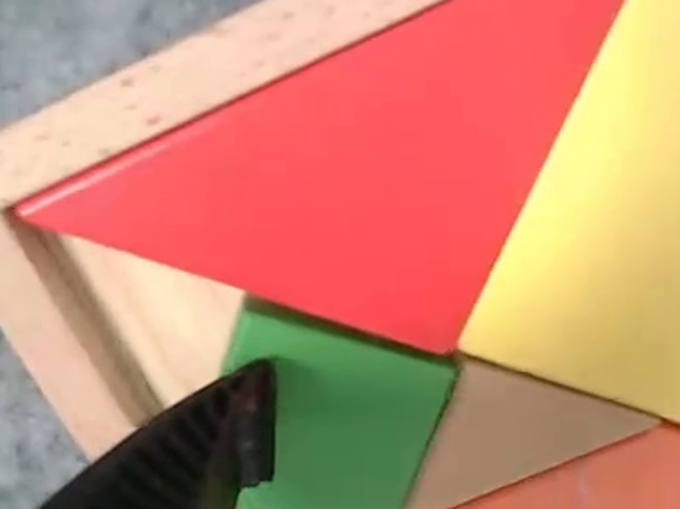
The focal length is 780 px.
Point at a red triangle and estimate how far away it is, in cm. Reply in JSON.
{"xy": [353, 192], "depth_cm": 11.3}
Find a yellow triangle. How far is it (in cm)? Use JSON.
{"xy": [634, 292], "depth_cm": 12.0}
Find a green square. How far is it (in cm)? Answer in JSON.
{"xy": [360, 398], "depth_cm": 12.6}
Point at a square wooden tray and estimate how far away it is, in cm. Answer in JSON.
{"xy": [117, 335], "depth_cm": 12.6}
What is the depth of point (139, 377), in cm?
12.9
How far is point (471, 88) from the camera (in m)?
0.107
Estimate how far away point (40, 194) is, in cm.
11.3
